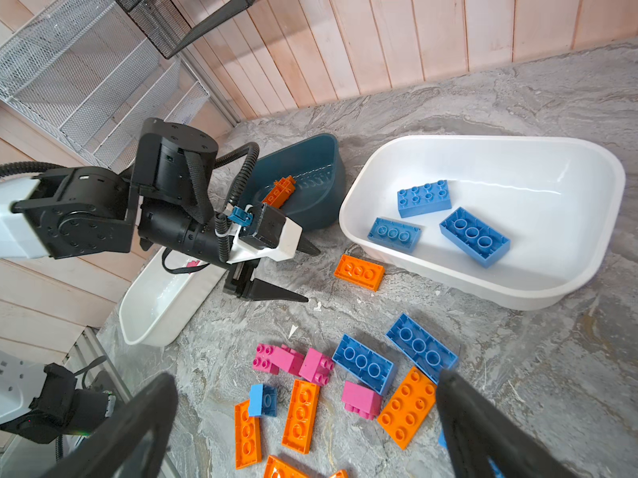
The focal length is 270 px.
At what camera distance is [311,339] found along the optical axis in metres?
0.365

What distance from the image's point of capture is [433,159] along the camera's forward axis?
37.1 centimetres

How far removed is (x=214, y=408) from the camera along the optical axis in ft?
1.253

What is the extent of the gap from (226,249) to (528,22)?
1.775 ft

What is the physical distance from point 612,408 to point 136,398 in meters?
0.322

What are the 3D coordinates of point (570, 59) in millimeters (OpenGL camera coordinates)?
(348, 234, -391)

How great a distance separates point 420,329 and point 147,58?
0.811 meters

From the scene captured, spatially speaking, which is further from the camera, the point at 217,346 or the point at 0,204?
the point at 217,346

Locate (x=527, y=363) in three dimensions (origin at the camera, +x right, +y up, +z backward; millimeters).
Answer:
(186, -105, -254)

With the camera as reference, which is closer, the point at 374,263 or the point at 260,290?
the point at 260,290

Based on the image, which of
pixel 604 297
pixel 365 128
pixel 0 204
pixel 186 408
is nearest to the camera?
pixel 0 204

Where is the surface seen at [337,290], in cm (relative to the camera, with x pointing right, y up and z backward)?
(2.4, -6.8, -38.3)

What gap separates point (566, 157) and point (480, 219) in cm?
8.9

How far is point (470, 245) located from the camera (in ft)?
1.033

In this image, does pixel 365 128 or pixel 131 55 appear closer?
pixel 365 128

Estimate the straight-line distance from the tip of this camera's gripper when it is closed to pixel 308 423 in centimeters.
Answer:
25.1

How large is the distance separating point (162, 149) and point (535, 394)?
384 mm

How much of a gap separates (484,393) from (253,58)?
0.798 metres

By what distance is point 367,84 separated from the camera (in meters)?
0.615

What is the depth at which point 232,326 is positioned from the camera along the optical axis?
0.443 metres

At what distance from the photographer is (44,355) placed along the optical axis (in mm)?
633

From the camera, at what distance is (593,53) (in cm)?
37.7

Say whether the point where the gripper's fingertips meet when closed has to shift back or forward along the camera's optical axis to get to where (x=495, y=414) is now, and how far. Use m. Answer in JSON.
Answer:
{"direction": "back", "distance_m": 0.021}

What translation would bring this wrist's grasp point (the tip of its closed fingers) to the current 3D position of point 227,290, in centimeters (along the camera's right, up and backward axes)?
(-9.2, -0.3, -18.8)

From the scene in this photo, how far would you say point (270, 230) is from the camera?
0.227m

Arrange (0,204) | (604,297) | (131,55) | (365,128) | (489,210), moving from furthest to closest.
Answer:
1. (131,55)
2. (365,128)
3. (489,210)
4. (604,297)
5. (0,204)

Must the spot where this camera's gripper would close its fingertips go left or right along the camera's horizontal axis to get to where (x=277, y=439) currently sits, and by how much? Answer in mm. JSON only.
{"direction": "left", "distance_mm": 44}
